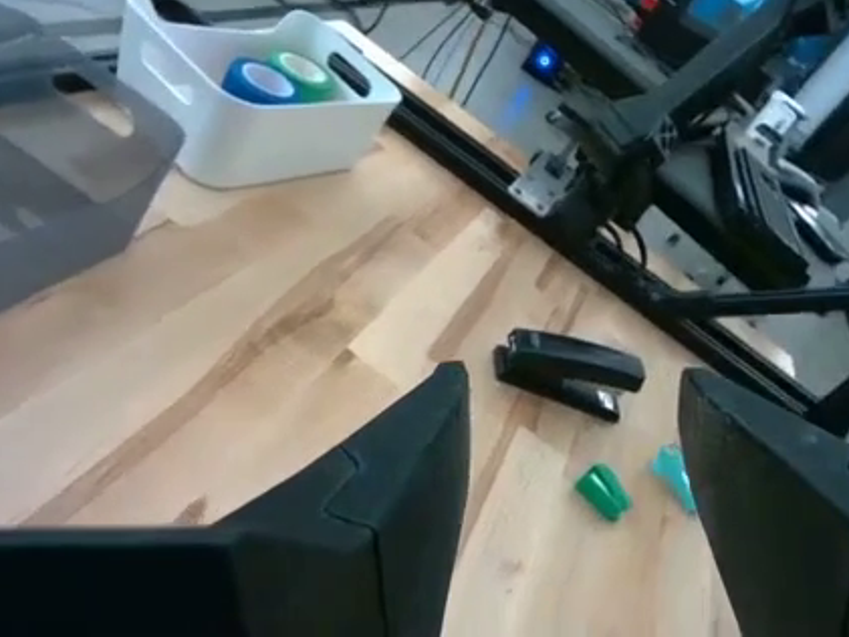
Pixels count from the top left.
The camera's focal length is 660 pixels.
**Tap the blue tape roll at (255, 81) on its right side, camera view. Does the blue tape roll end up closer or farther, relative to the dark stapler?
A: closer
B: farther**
B

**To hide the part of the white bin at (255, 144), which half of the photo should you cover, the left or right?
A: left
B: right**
A

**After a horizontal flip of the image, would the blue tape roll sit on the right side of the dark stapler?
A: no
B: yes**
B

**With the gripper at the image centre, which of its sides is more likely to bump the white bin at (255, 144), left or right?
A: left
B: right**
A

